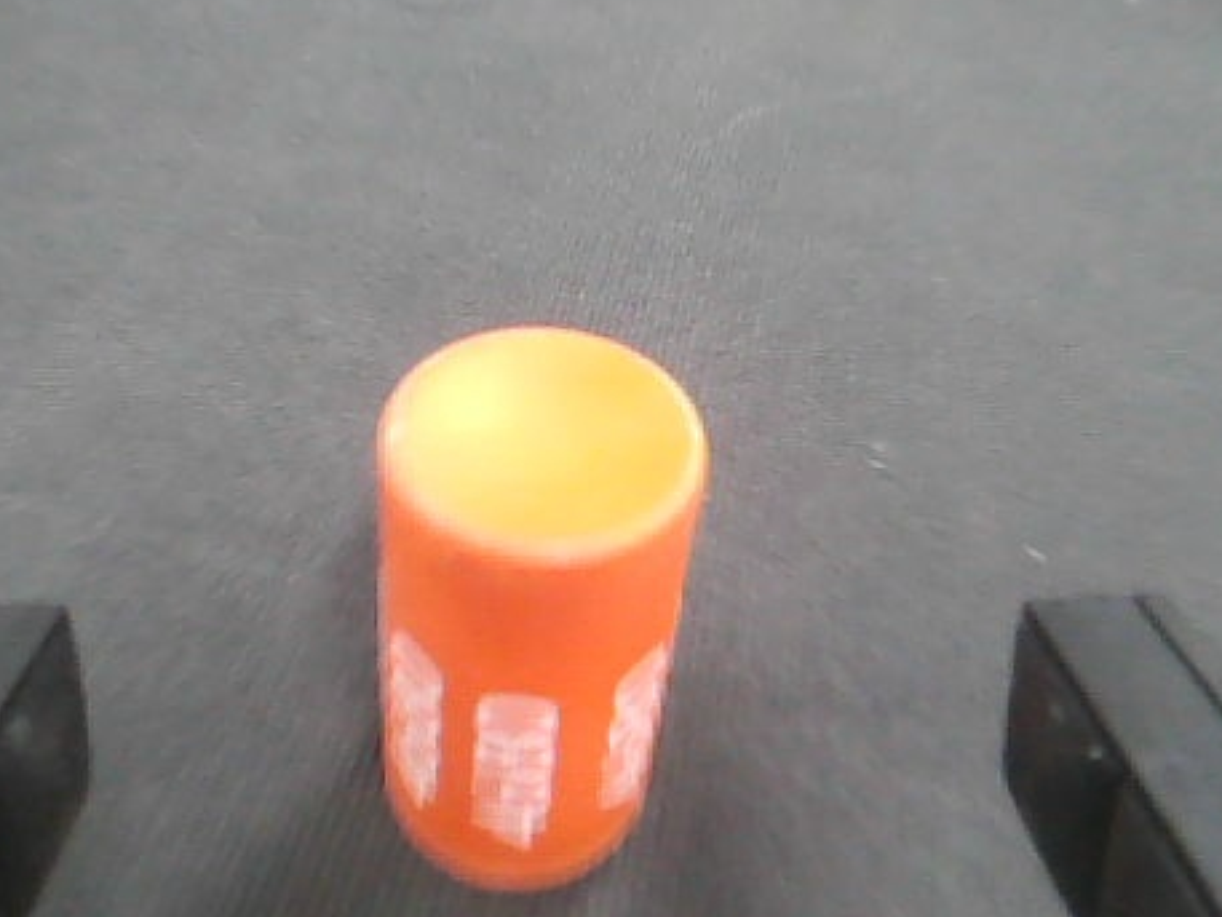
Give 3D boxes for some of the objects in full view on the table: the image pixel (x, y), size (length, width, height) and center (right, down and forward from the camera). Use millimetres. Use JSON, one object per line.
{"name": "orange plastic bottle", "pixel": [541, 487], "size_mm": [40, 40, 80], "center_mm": [-14, 25, 197]}

